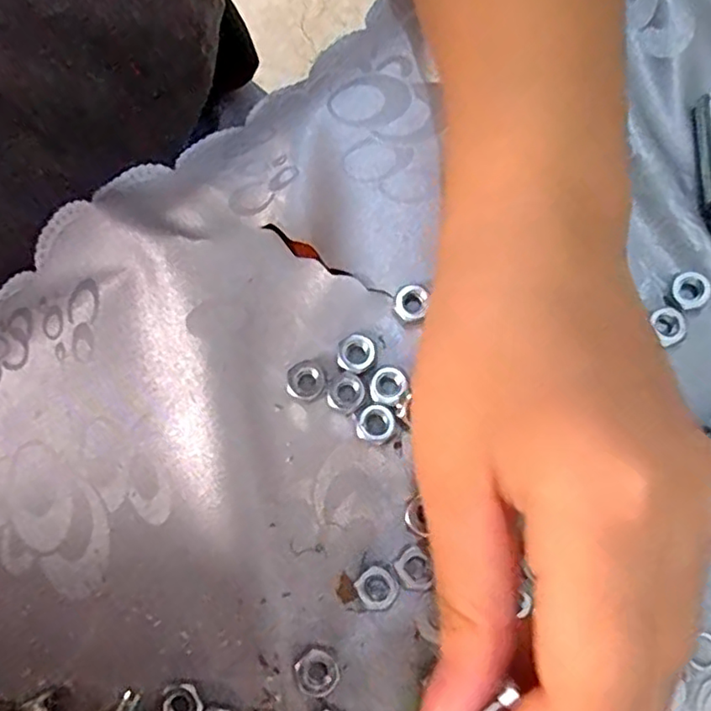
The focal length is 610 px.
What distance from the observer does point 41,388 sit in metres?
0.21

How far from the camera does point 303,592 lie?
7.77 inches

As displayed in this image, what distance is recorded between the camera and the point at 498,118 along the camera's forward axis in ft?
0.54

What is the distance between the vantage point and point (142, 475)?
207 mm

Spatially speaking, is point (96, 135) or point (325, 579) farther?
point (96, 135)

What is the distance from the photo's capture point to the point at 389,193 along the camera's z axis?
22.5 centimetres

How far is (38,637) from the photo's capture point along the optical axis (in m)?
0.20

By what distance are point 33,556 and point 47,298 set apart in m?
0.09

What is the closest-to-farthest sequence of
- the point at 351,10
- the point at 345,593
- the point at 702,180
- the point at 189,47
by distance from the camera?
the point at 345,593
the point at 702,180
the point at 189,47
the point at 351,10

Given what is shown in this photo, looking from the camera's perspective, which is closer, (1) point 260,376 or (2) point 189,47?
(1) point 260,376

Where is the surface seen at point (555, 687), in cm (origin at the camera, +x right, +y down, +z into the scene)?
(3.6, 6.0, 11.0)

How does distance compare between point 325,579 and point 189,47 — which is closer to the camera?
point 325,579

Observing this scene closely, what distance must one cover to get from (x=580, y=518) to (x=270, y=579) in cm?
12.2

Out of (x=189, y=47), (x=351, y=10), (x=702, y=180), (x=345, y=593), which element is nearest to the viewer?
(x=345, y=593)

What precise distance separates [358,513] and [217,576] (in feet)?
0.17

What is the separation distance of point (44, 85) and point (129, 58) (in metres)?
0.04

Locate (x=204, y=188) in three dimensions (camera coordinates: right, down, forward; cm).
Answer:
(-5.7, -6.3, 23.1)

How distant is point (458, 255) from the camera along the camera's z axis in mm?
154

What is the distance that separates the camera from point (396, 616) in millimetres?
197

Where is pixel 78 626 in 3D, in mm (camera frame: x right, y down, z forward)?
(-90, 88, 198)

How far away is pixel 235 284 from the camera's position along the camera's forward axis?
21.7cm

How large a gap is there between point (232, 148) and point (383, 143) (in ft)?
0.20

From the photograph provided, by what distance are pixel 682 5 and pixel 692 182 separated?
0.07 meters
